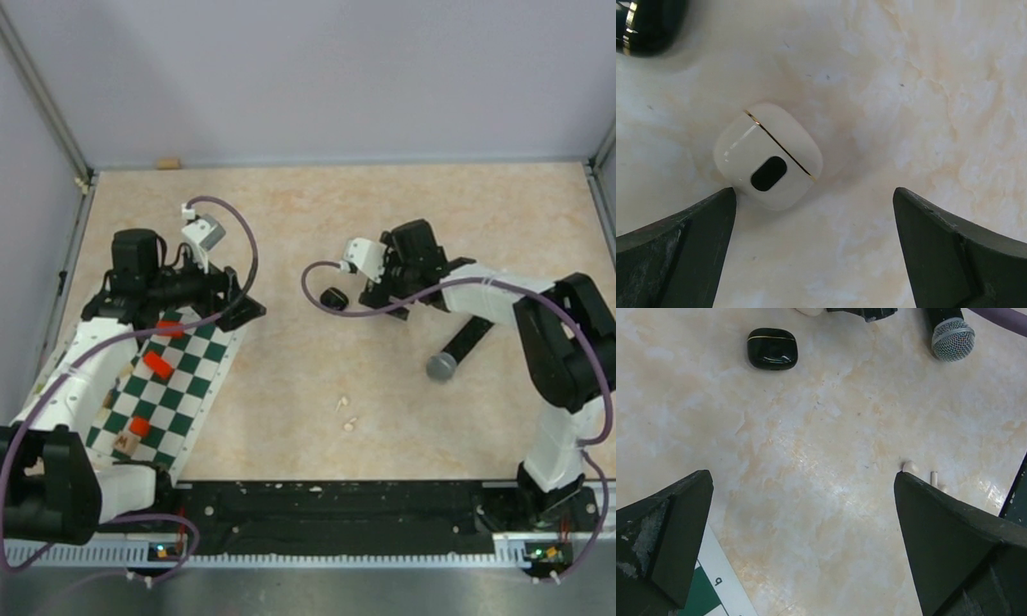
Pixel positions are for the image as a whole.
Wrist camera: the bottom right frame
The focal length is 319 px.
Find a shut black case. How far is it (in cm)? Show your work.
Position in the image: (772, 349)
Edges: (747, 349), (797, 349)
Size in the image = 797 − 747 = 50 px
True size ≈ 5.2 cm
Distance = focal length × true size ÷ size in the image = 319 × 5.2 ÷ 50 = 33.2 cm
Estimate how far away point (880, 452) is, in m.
0.364
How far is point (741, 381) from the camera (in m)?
0.329
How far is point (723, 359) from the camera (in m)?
0.330
